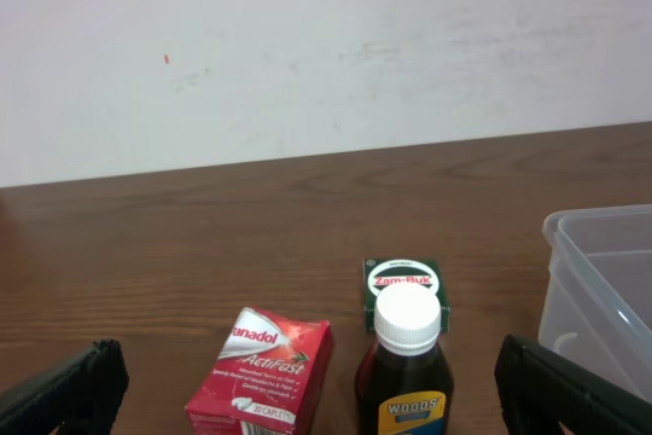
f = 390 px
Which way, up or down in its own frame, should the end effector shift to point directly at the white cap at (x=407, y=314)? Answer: down
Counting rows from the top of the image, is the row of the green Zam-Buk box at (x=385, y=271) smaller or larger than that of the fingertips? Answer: smaller
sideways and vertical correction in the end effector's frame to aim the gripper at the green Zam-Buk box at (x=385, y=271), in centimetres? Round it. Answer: 7cm to the right, then 11cm down
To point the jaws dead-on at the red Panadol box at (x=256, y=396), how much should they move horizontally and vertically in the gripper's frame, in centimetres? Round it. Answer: 3cm to the left, then 13cm down
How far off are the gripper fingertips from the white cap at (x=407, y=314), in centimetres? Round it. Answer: 10cm
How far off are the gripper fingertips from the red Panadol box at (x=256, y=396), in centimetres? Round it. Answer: 16cm
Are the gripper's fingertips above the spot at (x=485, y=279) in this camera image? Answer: no
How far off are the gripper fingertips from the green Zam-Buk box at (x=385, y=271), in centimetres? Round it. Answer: 25cm
